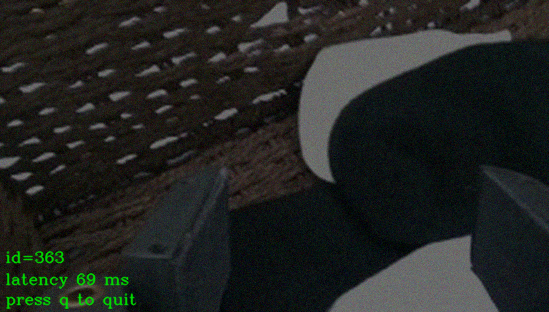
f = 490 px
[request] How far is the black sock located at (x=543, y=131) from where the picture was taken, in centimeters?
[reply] 18.5
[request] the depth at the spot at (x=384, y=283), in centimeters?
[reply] 16.0
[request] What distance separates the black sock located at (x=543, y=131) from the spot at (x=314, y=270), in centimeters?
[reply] 10.5
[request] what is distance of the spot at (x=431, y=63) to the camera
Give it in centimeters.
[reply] 22.0
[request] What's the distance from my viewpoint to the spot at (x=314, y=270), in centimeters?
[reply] 18.8
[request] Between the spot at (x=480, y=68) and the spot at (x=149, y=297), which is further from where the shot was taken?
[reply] spot at (x=480, y=68)
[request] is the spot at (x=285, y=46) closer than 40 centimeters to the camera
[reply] yes
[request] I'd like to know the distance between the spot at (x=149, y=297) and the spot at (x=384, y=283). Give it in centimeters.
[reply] 10.7
